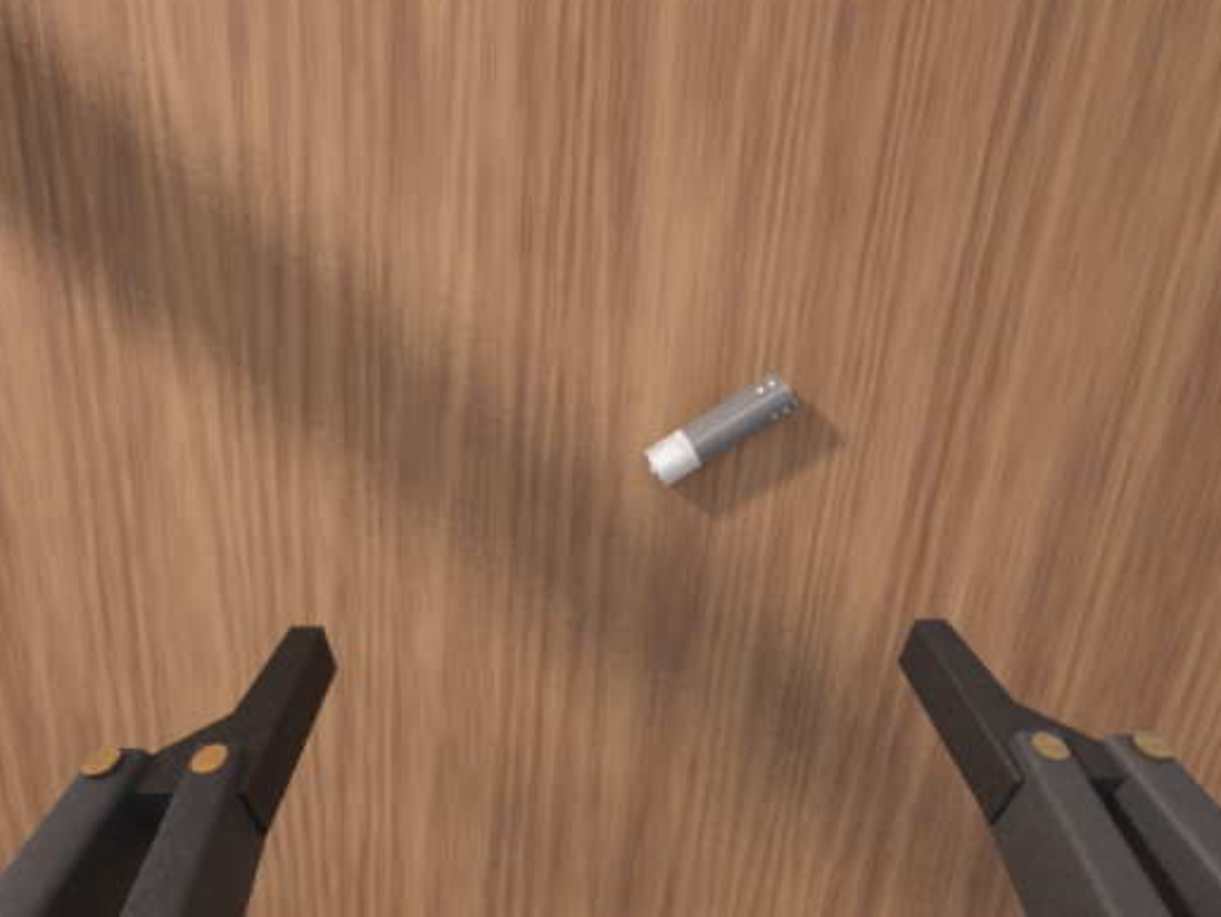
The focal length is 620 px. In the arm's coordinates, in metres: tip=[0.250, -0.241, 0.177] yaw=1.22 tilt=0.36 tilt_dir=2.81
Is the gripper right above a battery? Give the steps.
Battery: pixel (720, 428)
Where the gripper would land: (603, 514)
Offset right in the image ~ 0.037 m
Offset up in the image ~ 0.032 m
Image right, in the arm's axes = (cos(yaw), sin(yaw)) = (cos(1.22), sin(1.22)) = (0.344, 0.939)
Image up, in the arm's axes = (-sin(yaw), cos(yaw)) = (-0.939, 0.344)
Move = offset right * image right + offset up * image up = 0.037 * (0.344, 0.939) + 0.032 * (-0.939, 0.344) = (-0.017, 0.046) m
New position = tip + move = (0.250, -0.241) + (-0.017, 0.046) = (0.233, -0.195) m
Distance to move = sqrt((-0.017)**2 + 0.046**2) = 0.049 m
Lined up (within 0.02 m)? 0.049 >= 0.02, so no
